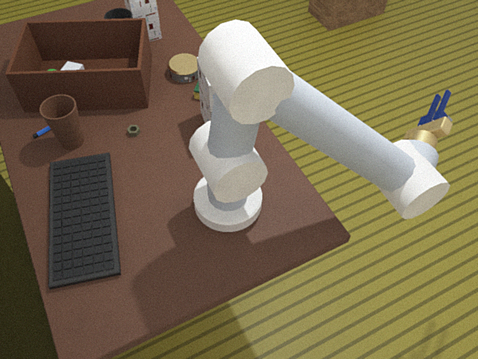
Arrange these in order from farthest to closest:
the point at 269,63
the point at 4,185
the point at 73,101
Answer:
1. the point at 4,185
2. the point at 73,101
3. the point at 269,63

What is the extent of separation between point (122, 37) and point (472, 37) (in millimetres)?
2211

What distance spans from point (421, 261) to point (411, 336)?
307mm

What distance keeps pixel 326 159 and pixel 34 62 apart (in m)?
1.283

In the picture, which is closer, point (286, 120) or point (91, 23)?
point (286, 120)

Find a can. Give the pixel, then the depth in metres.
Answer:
(183, 68), 1.162 metres

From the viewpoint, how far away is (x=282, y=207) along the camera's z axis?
95.4cm

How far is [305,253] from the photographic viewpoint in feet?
2.921

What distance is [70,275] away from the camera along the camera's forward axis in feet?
2.748

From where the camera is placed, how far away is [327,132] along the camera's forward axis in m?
0.742

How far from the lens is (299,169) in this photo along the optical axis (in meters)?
1.015

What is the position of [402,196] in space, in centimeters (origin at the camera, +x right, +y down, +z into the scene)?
(30.8, 3.2, 85.1)

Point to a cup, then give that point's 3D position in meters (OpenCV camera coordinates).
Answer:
(64, 125), at (-0.372, -0.115, 0.966)

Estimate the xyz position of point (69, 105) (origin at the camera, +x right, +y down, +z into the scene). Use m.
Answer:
(-0.377, -0.163, 1.006)

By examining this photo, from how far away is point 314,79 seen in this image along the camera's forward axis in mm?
2359

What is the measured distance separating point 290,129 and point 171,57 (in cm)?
62.1

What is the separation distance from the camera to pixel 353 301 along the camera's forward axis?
5.394 feet

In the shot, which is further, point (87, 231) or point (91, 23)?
point (91, 23)

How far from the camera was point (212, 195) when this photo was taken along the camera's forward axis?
88.4 cm
